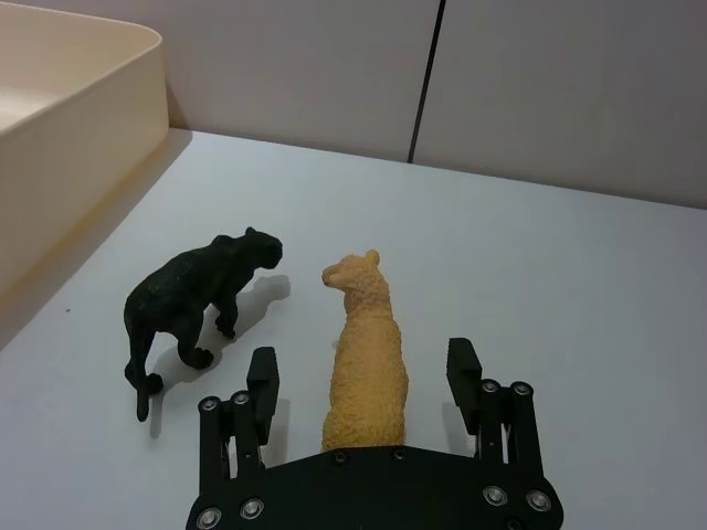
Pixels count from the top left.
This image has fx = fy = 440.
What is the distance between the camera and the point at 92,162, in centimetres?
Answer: 25.8
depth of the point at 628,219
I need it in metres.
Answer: 0.352
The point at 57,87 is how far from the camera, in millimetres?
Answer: 370
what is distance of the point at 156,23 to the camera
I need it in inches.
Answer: 13.4
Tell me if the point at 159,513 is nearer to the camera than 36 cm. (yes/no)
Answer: yes
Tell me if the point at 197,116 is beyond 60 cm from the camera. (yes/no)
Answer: no
